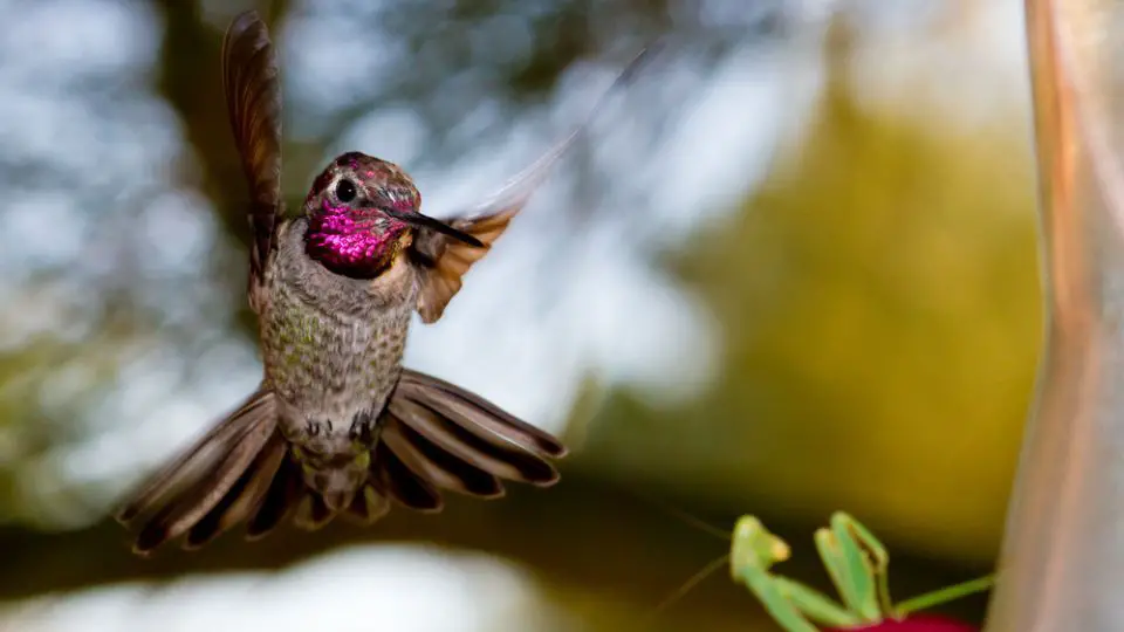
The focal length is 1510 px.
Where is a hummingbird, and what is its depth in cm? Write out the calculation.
Position in the image: (344, 348)
Opposite edges: (265, 25), (321, 526)
Span in the image = sqrt((321 - 265)**2 + (526 - 25)**2) = 504 px
Actual span ~ 8.2 cm
Distance from the camera = focal length * actual span / span in the image = 1510 * 8.2 / 504 = 24.6 cm
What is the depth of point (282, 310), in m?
0.24
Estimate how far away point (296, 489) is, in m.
0.26
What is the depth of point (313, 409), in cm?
24.6
